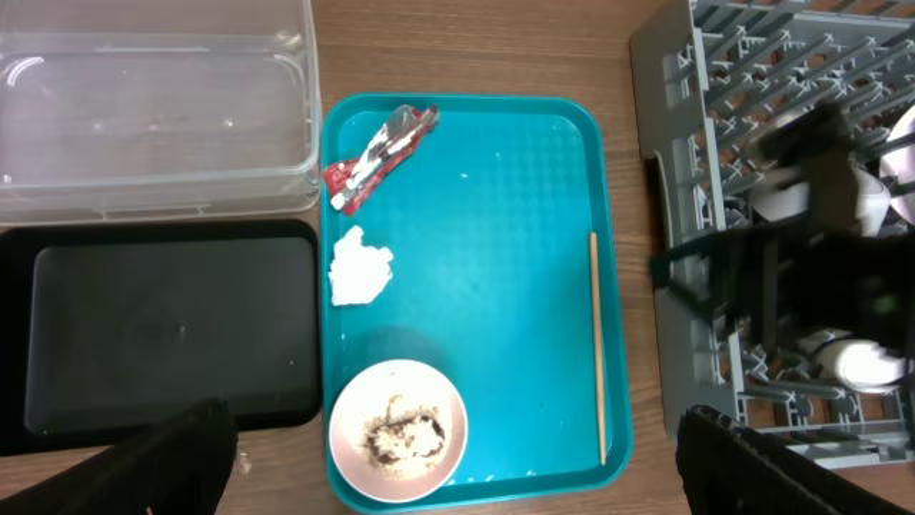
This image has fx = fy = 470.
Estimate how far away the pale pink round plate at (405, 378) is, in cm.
41.9
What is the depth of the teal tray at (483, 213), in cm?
48.8
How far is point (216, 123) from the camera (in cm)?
46.6
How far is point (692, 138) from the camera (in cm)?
46.5
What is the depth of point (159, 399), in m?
0.420
